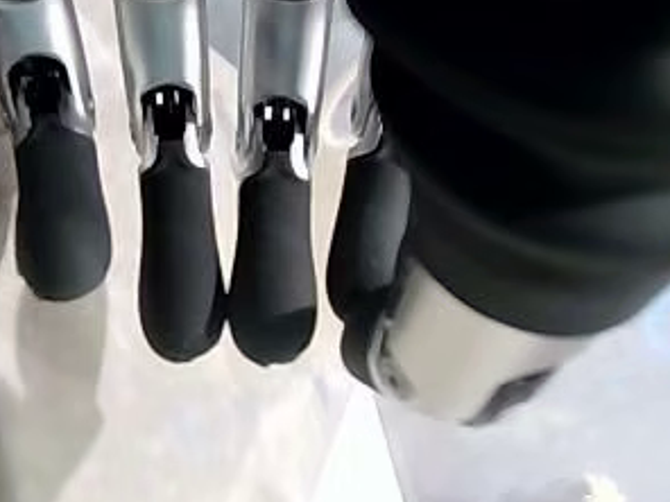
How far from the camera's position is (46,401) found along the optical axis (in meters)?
0.12

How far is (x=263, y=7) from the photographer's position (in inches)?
4.65

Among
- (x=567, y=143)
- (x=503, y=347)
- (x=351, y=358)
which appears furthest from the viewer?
(x=351, y=358)

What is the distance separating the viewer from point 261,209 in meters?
0.13

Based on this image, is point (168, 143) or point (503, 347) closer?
point (503, 347)

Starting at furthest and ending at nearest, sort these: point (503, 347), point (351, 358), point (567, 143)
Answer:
1. point (351, 358)
2. point (503, 347)
3. point (567, 143)

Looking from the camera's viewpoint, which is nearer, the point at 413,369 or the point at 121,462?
the point at 413,369

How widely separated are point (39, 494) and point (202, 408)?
6.9cm

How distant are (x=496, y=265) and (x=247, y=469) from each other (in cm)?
14.4

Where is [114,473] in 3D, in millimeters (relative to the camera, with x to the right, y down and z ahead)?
(-44, 44, 138)

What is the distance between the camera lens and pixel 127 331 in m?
0.15

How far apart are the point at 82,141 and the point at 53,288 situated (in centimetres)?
2.7

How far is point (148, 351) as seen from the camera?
0.518 feet

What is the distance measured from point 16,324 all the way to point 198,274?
3.3 centimetres

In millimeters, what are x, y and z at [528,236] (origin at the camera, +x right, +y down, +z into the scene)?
(19, -2, 76)

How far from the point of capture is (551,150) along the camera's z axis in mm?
65

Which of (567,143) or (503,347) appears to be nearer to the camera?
(567,143)

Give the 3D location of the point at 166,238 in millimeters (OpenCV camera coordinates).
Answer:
(-32, -2, 127)

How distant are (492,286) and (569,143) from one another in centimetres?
2.7

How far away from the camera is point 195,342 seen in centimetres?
13.4

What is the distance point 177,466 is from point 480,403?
0.08 metres

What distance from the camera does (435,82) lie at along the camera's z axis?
0.07m

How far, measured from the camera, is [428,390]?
4.49 inches
